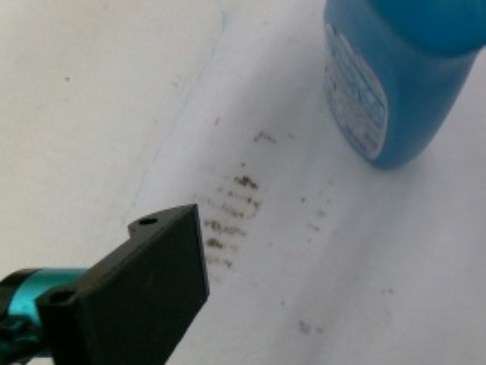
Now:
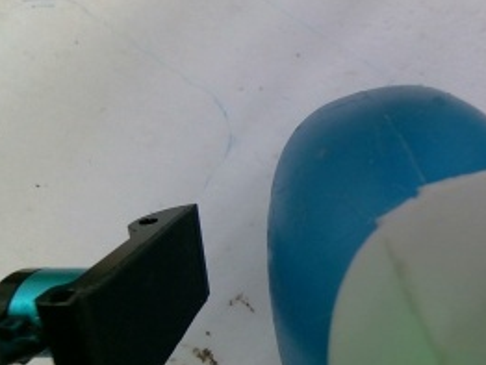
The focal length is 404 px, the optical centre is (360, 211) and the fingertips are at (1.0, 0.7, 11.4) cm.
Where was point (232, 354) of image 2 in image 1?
[266, 176]
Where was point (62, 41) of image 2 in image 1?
out of view
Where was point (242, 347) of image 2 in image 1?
[272, 170]
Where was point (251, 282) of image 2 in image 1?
[268, 121]
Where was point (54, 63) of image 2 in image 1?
out of view
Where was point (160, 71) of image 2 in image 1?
out of view
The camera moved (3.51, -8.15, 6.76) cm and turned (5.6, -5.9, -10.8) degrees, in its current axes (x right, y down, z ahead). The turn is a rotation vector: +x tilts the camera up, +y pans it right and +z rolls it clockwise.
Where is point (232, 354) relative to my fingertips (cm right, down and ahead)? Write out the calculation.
Match in image 1: (266, 176)
Lens distortion: small
Corrected for the turn = (266, 176) rotated by (-5.6, 5.9, 10.8) degrees = (313, 203)
Disparity in y = 203 - 354 = -151 px
Pixels from centre = 203 - 211 = -8 px
Depth = (focal length · move down - pixels from centre · move ahead) / disparity = (404 · (-8.15) - (-8) · 6.76) / (-151) = (-3292.6 - (-54.08)) / (-151) = -3238.52 / (-151) = 21.4 cm
Right of the camera = (x - centre x) · depth / focal length = (232 - 360) · 21.4 / 404 = -6.8 cm
Down from the camera = (y - centre y) · depth / focal length = (354 - 211) · 21.4 / 404 = 7.6 cm
From the fingertips = (right, down, depth) - fingertips = (-6.8, 7.6, 21.4) - (1.0, 0.7, 11.4) = (-7.8, 6.9, 10.0) cm
If I closed now, would that point be between the fingertips? no
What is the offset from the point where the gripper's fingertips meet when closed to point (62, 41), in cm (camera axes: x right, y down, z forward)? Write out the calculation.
Match in image 1: out of view, so can't triangulate
Depth ≈ 25.0 cm
Right of the camera ≈ -18.7 cm
Down from the camera ≈ -10.6 cm
From the fingertips = (right, down, depth) - fingertips = (-18.7, -10.6, 25.0) - (1.0, 0.7, 11.4) = (-19.7, -11.3, 13.6) cm
If I closed now, would that point be between the fingertips? no
